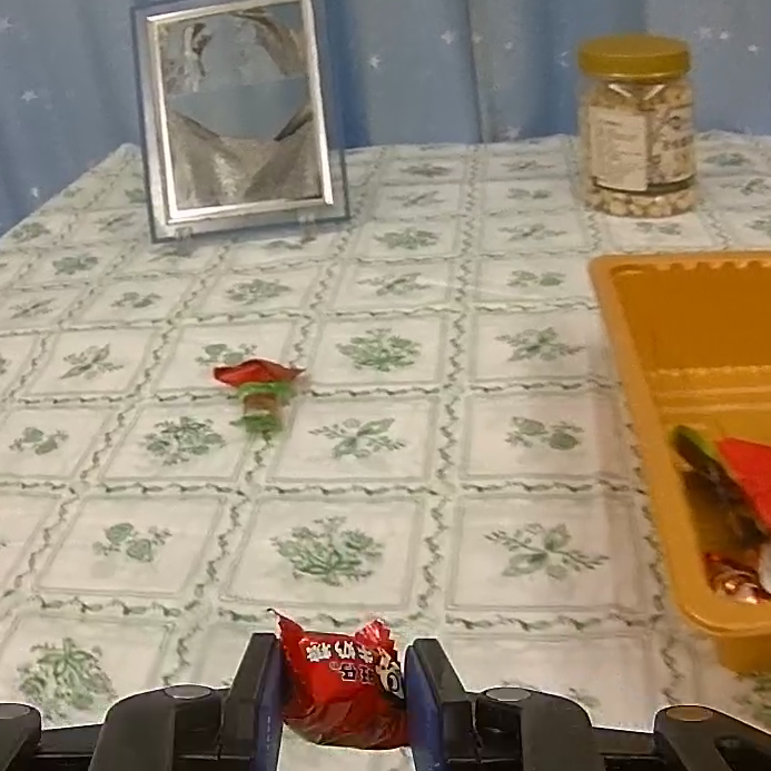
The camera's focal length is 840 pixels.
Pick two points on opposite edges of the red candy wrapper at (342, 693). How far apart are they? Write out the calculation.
Real size ≈ 1.9 cm
Edges: (339, 634), (345, 745)
Size in pixels = sqrt((345 - 339)^2 + (745 - 634)^2) = 111 px
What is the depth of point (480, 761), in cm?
9.2
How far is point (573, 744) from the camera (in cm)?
8.2
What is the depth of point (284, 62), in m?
0.640
